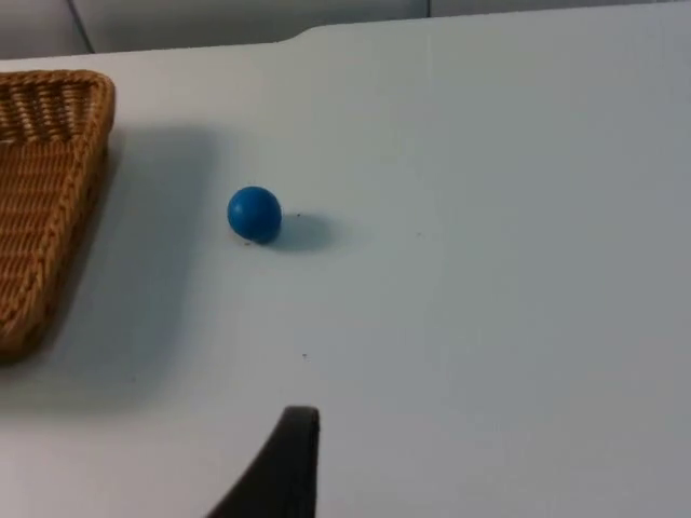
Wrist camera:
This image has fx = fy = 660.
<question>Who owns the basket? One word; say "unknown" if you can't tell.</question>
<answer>Unknown</answer>
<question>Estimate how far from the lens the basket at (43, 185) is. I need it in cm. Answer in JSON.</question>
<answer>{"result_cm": 56.7}</answer>
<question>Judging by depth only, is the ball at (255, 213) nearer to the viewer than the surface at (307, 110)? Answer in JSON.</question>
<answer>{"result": true}</answer>
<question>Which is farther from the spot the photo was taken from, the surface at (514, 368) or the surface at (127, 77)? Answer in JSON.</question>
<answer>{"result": "surface at (127, 77)"}</answer>
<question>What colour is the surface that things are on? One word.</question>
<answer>White</answer>
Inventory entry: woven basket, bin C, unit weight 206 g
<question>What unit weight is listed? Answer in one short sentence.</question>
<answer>The listed unit weight is 206 g.</answer>
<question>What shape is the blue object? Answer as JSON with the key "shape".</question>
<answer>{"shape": "sphere"}</answer>
